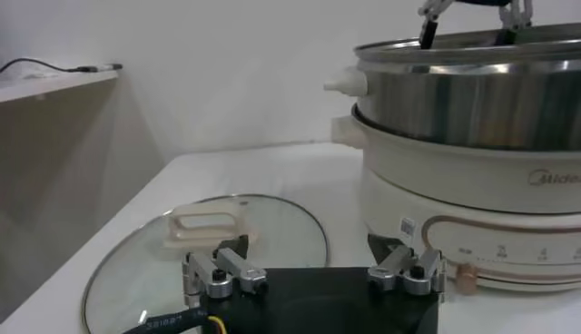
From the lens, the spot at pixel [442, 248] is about 280 mm away.
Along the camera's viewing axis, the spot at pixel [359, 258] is 346 mm out.
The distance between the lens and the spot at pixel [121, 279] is 344 mm.
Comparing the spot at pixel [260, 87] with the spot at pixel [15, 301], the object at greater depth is the spot at pixel [15, 301].
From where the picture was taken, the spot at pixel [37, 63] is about 636 mm away.
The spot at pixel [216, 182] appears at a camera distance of 562 mm.
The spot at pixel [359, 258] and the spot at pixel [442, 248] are 96 mm apart.
